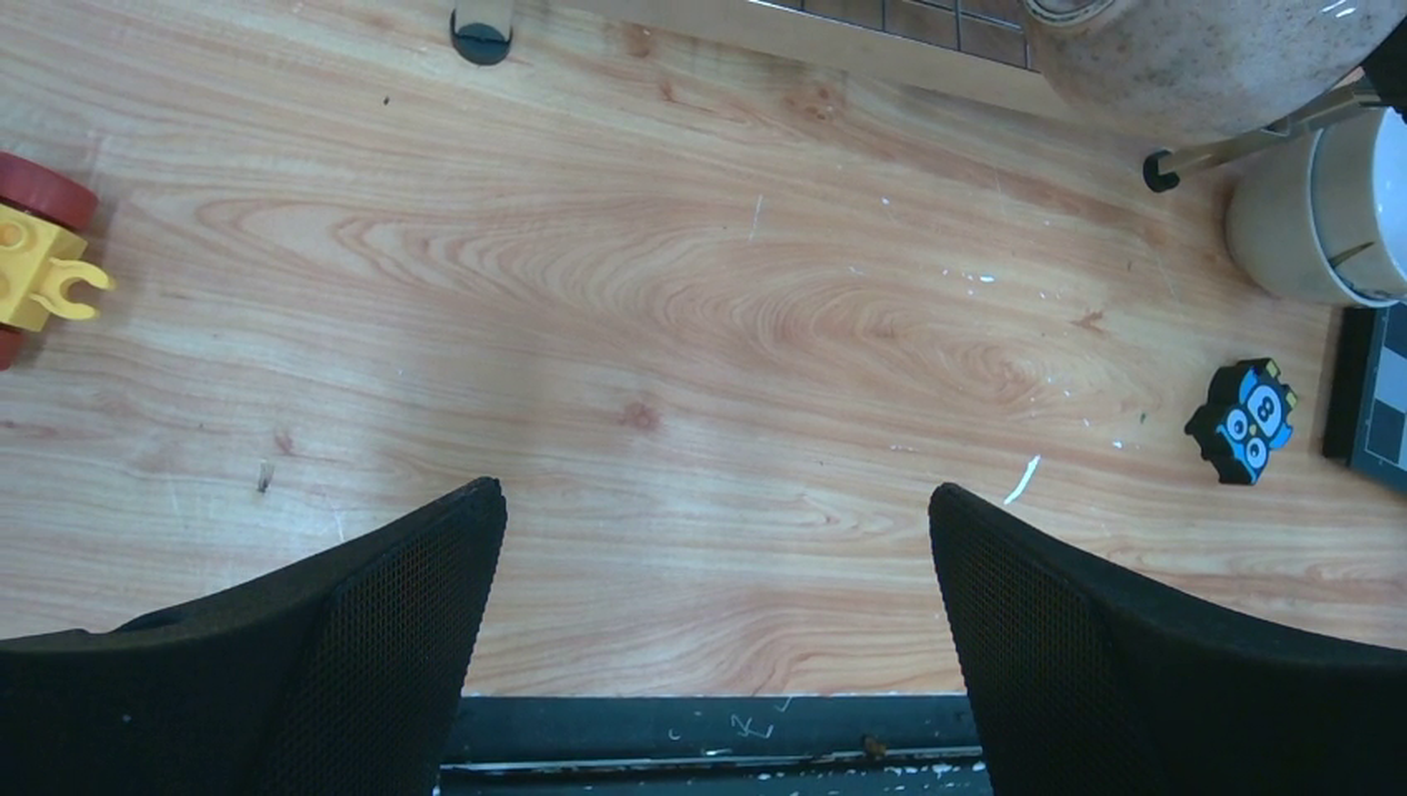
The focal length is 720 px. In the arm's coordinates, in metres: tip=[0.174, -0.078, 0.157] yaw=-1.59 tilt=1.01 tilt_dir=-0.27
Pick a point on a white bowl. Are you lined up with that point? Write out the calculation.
White bowl: pixel (1361, 165)
Going straight down, the gripper lands at: (578, 478)
Gap right in the picture ≈ 0.370 m
Gap up in the picture ≈ 0.163 m
Picture right, in the arm's axes = (cos(yaw), sin(yaw)) = (cos(-1.59), sin(-1.59)) = (-0.019, -1.000)
Picture up, in the arm's axes = (-sin(yaw), cos(yaw)) = (1.000, -0.019)
Move = gap right × picture right + gap up × picture up = 0.370 × (-0.019, -1.000) + 0.163 × (1.000, -0.019) = (0.156, -0.373) m
New position = tip + move = (0.174, -0.078) + (0.156, -0.373) = (0.330, -0.451) m
Distance to move = √(0.156² + (-0.373)²) = 0.404 m
Lined up (within 0.02 m)? 0.404 ≥ 0.02, so no
